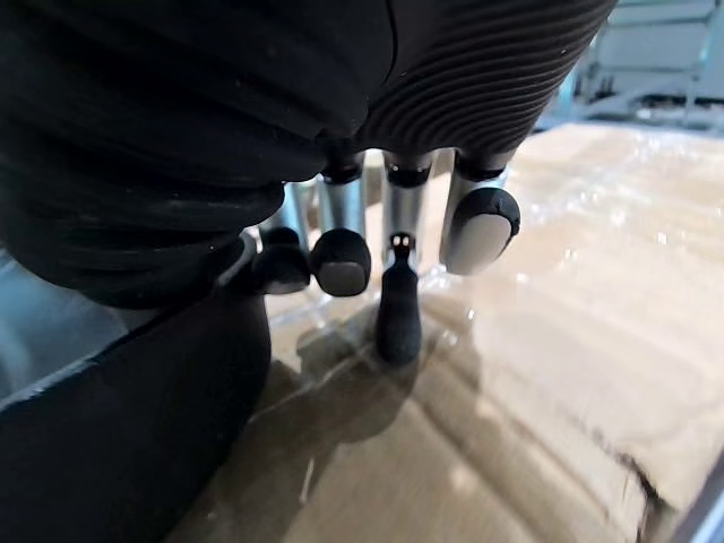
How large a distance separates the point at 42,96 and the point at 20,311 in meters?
0.189

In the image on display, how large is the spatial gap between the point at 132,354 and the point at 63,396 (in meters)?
0.014

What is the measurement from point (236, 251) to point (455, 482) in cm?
9.0

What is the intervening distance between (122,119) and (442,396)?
0.111 m

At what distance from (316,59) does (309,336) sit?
110 millimetres

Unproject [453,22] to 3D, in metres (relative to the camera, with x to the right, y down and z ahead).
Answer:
(0.016, -0.043, 0.055)

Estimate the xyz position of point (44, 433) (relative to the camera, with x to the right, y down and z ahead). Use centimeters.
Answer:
(-5.9, 2.9, 6.4)

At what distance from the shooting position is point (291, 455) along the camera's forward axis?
10.8 centimetres

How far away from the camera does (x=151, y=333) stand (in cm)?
7.9

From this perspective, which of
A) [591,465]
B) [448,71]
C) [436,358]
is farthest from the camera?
[436,358]

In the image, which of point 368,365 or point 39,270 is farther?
point 368,365

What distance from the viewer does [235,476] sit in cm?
10.2

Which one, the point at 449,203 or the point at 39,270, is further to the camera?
the point at 449,203

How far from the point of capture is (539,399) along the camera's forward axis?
0.111 meters

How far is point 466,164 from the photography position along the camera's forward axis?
0.098 metres

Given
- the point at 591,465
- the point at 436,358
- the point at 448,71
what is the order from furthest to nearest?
1. the point at 436,358
2. the point at 591,465
3. the point at 448,71

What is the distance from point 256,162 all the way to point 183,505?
0.091m

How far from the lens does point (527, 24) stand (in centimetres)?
5.6

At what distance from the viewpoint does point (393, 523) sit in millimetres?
89

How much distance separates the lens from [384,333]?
0.122 m

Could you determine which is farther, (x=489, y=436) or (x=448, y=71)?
(x=489, y=436)

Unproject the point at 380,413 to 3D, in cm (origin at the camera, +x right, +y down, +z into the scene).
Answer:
(0.9, 4.3, 11.4)

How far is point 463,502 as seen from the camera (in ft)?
0.299
